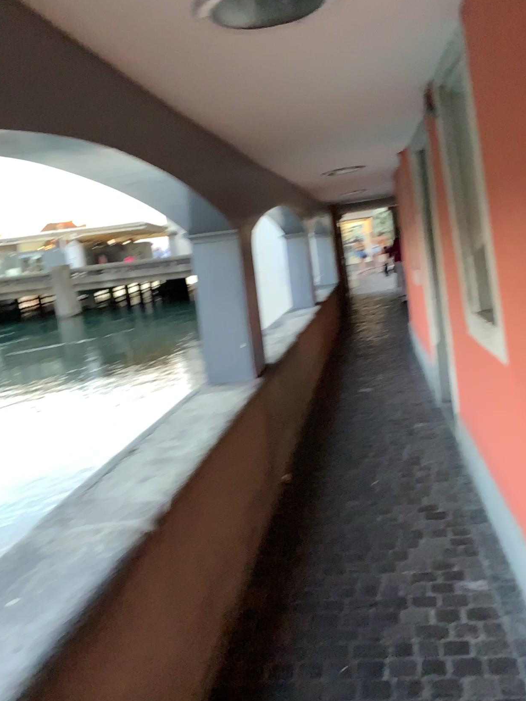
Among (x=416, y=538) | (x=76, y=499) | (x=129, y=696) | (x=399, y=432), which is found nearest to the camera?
(x=129, y=696)

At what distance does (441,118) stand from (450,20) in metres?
0.50

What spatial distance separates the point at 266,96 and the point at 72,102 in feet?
3.43

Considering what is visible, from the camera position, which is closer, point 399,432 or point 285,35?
point 285,35

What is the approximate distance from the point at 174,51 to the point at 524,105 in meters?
1.06

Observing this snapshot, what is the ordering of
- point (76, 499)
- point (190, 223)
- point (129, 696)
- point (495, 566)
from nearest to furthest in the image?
1. point (129, 696)
2. point (76, 499)
3. point (495, 566)
4. point (190, 223)

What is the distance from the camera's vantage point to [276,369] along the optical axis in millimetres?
4777

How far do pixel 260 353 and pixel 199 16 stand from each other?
2857 mm

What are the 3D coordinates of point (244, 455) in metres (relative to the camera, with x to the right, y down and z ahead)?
(-0.09, 0.52, 3.38)

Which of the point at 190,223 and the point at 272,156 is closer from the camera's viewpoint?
the point at 190,223

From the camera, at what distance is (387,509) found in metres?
3.45

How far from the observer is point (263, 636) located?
2.51m

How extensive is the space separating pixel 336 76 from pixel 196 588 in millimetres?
1941

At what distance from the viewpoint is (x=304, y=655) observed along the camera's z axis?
92.7 inches

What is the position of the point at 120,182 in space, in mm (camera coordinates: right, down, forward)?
(-551, -652, 2611)

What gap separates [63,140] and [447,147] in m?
1.32

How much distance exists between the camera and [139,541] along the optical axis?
6.38 ft

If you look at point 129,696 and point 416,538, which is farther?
point 416,538

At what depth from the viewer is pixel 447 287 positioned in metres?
3.13

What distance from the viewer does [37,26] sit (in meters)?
1.64

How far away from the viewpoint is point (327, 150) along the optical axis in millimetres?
4370

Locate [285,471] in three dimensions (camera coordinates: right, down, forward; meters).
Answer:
(0.14, 0.74, 4.21)

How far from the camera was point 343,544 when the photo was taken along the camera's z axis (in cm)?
314
